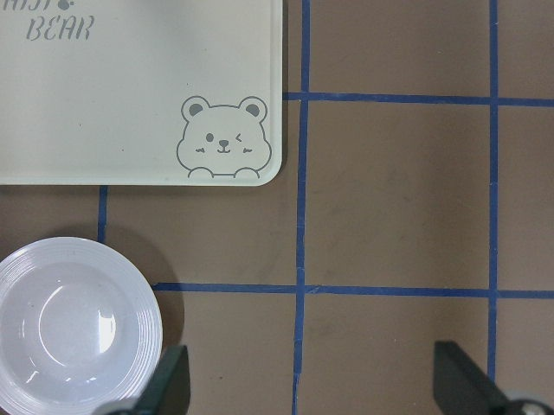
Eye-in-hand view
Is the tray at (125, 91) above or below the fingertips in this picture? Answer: Above.
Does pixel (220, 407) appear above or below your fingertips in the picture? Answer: Below.
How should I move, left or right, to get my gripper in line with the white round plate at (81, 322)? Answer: Left.
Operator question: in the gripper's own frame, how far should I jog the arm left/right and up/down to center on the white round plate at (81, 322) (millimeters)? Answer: 253 mm left; 118 mm down.
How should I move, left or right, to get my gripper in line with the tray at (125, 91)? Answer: Left.
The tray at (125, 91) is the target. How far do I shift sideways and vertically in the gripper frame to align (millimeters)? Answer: 203 mm left; 164 mm up.
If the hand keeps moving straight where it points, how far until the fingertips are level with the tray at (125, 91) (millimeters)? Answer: 359 mm.
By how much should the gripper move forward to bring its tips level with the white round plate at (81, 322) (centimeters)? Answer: 31.7 cm.
